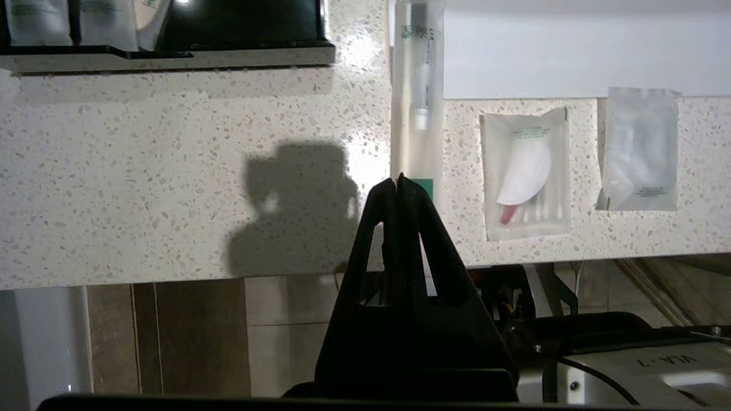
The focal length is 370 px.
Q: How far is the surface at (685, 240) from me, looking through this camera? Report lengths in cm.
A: about 30.1 centimetres
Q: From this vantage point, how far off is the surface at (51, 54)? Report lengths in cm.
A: about 23.3 centimetres
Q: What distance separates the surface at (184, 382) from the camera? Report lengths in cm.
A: about 69.5 centimetres
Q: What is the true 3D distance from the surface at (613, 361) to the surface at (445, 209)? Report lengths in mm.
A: about 266 millimetres
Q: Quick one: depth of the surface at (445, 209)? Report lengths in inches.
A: about 11.2 inches
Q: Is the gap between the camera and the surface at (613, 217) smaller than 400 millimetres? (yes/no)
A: yes
